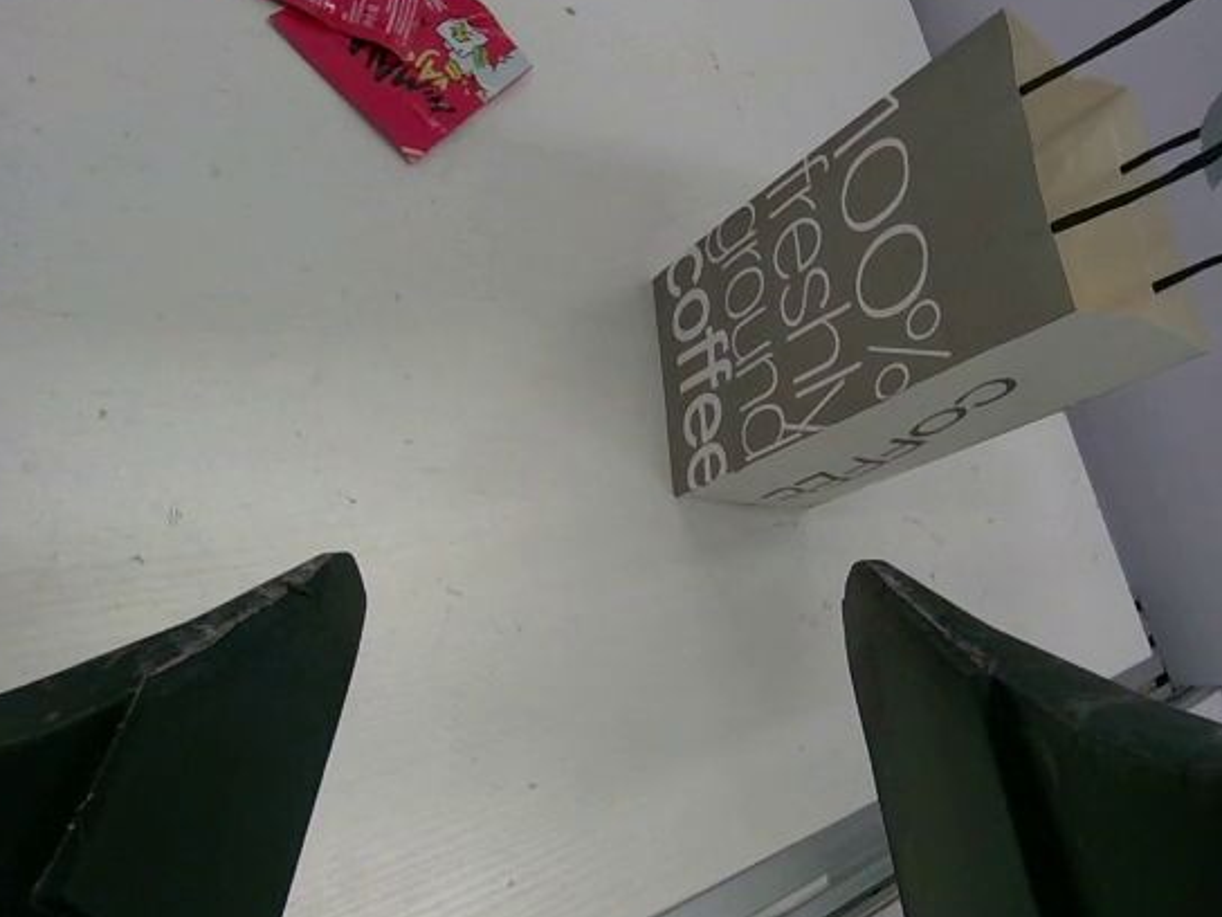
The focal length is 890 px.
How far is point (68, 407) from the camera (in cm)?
31.3
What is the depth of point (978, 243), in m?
0.312
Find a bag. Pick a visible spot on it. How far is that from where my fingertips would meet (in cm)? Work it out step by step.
Where the fingertips would meet: at (598, 577), depth: about 14.9 cm
Bag: at (933, 288), depth: about 32.8 cm
Forward = object depth - fingertip depth = 32.8 - 14.9 = 17.9 cm
Right of the fingertips: about 11.8 cm
Down from the fingertips: about -8.7 cm
Total distance = sqrt(forward^2 + right^2 + down^2) = sqrt(17.9^2 + 11.8^2 + (-8.7)^2) = 23.1 cm
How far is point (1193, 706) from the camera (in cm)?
67.3
